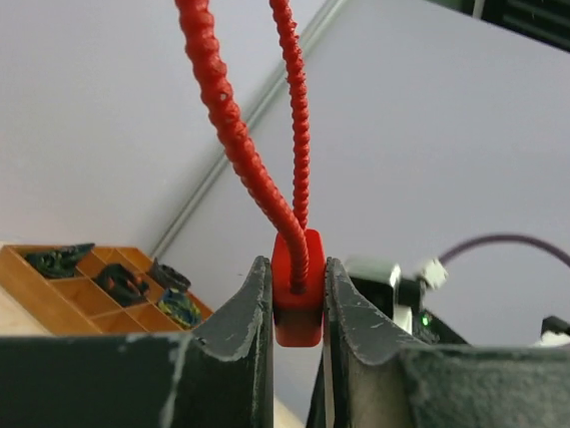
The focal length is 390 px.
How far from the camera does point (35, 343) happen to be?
1.37 inches

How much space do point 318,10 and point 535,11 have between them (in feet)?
7.82

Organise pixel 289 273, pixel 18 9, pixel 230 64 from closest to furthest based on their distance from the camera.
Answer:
1. pixel 289 273
2. pixel 18 9
3. pixel 230 64

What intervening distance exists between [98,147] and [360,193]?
53.9 centimetres

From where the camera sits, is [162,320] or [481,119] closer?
[162,320]

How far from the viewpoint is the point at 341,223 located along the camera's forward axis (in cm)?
88.2

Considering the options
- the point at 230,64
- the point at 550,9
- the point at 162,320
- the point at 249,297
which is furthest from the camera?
the point at 550,9

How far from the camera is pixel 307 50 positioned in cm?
100.2

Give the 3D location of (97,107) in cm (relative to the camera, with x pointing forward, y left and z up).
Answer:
(67.3, 31.8, 18.0)

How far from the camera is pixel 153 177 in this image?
87.6cm

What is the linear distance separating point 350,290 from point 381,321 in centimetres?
2.2

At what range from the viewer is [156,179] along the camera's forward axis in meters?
0.89

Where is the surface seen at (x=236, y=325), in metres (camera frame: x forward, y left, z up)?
(0.084, 0.010, -0.024)

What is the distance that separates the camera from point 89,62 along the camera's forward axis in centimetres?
61.7

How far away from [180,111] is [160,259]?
0.40 m

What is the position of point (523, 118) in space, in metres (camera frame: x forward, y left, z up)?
(0.800, -0.503, 0.201)

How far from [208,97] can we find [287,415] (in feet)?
2.63

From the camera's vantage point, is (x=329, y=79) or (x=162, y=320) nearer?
(x=162, y=320)

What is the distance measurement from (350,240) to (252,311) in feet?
2.59

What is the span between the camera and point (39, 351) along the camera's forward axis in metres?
0.03

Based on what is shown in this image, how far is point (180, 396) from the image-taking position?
0.136 ft

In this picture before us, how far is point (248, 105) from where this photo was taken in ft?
3.31

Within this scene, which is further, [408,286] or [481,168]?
[481,168]
